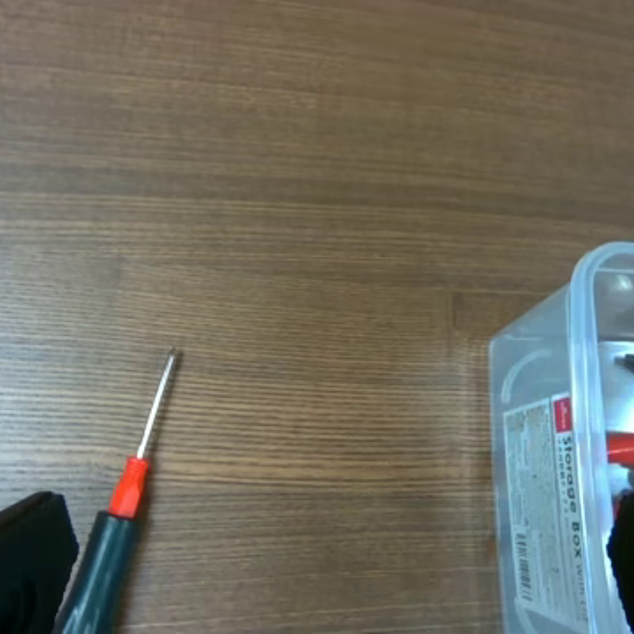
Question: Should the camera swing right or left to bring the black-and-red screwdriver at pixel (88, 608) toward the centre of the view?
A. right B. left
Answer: B. left

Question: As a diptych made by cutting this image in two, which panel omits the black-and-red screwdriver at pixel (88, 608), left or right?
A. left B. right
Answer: B. right

